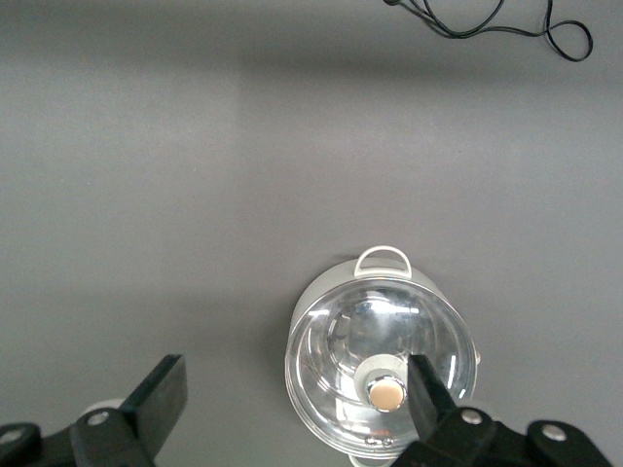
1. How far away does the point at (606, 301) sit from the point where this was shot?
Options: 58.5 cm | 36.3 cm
58.5 cm
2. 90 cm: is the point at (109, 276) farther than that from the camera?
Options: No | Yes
No
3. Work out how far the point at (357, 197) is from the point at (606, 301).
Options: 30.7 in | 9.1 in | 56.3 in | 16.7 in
16.7 in
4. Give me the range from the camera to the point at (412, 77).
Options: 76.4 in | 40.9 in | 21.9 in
21.9 in
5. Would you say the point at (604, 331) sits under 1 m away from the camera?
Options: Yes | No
Yes
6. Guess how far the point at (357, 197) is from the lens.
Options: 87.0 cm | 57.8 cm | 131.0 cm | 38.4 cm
57.8 cm
